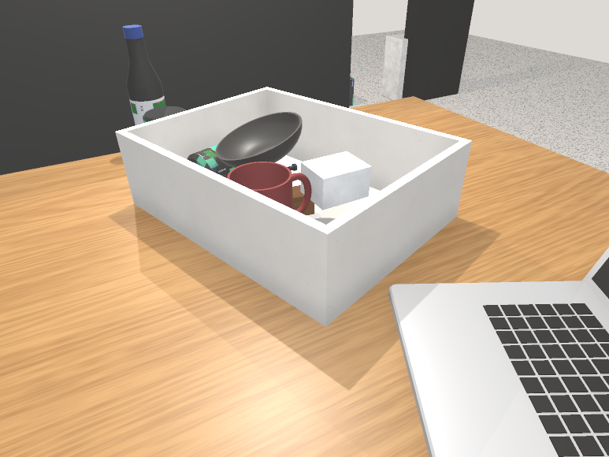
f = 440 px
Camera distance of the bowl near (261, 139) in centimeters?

69.8 centimetres

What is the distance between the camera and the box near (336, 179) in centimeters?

59.0 centimetres

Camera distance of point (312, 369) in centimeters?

42.7 centimetres

